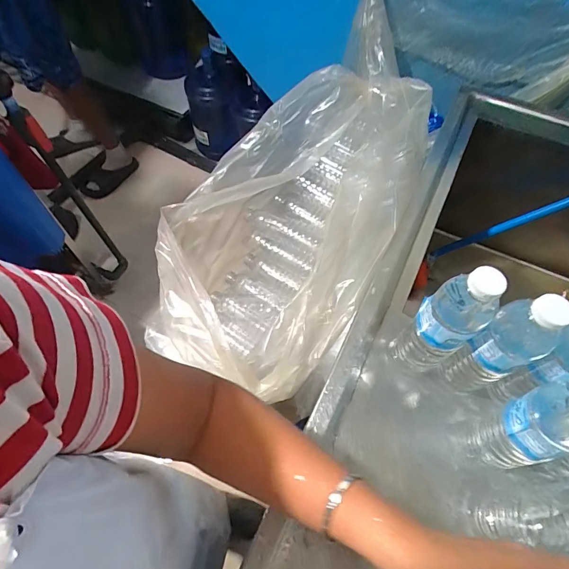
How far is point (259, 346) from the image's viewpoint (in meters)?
0.66

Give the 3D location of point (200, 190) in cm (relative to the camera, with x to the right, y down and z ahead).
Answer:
(-16.0, -18.0, 70.9)

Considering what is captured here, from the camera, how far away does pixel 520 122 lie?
2.796 feet

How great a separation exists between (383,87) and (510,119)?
37.6 centimetres

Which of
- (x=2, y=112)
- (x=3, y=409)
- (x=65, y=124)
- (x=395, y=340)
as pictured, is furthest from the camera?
(x=65, y=124)

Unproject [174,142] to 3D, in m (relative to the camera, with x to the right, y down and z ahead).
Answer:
(-0.588, -0.761, 1.997)

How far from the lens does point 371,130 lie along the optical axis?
73.4 cm

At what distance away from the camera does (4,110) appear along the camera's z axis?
0.89m

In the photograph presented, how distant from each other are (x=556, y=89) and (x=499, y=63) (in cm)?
15.7

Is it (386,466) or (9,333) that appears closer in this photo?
(9,333)

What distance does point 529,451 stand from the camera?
35.8cm

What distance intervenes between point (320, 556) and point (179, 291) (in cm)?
39.2

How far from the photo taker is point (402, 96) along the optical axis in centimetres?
66.5

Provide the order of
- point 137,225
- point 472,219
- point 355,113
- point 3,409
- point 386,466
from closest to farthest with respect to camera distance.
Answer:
1. point 3,409
2. point 386,466
3. point 355,113
4. point 472,219
5. point 137,225

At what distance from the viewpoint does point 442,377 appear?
0.50 meters

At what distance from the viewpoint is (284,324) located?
2.156 ft

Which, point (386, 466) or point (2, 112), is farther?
point (2, 112)

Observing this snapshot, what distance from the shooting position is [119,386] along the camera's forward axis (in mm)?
240

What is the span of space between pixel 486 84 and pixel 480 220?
36.5 cm

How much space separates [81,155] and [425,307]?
2202 mm

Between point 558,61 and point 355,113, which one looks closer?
point 355,113

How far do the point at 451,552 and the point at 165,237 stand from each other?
0.57 m

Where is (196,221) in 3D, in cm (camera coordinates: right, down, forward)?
(-16.7, -11.9, 70.6)
